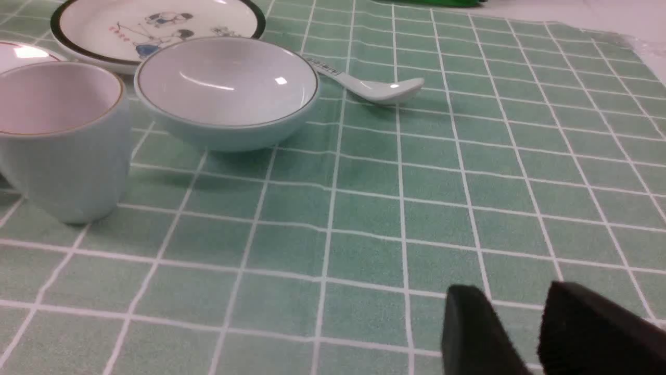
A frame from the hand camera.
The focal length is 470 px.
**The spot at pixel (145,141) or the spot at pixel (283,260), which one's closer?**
The spot at pixel (283,260)

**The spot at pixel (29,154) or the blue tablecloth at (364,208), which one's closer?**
The spot at pixel (29,154)

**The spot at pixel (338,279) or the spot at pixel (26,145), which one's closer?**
The spot at pixel (26,145)

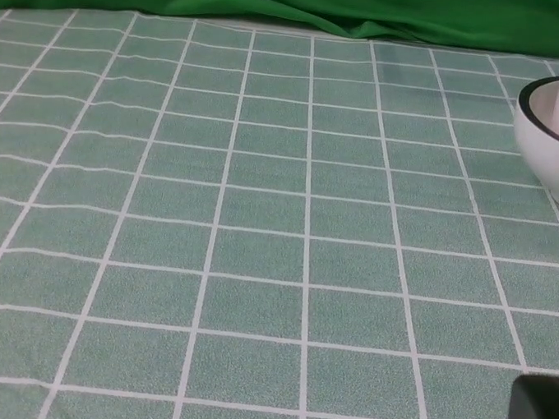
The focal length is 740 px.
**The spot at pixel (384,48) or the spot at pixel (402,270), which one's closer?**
The spot at pixel (402,270)

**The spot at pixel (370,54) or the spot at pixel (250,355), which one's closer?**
The spot at pixel (250,355)

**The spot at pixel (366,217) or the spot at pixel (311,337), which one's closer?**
The spot at pixel (311,337)

